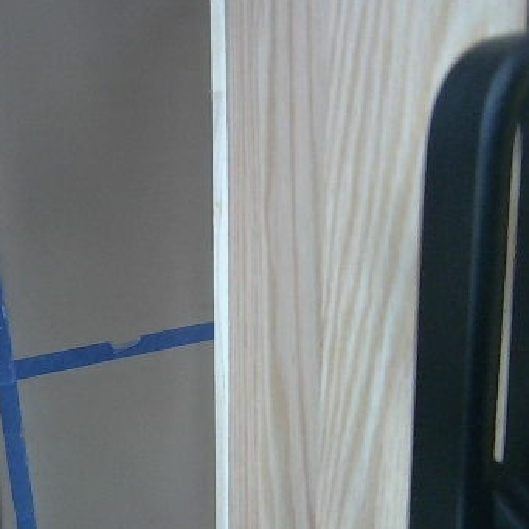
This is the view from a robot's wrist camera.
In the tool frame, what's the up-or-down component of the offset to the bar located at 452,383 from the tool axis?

0.028 m up

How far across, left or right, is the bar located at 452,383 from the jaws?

0.039 m to the right

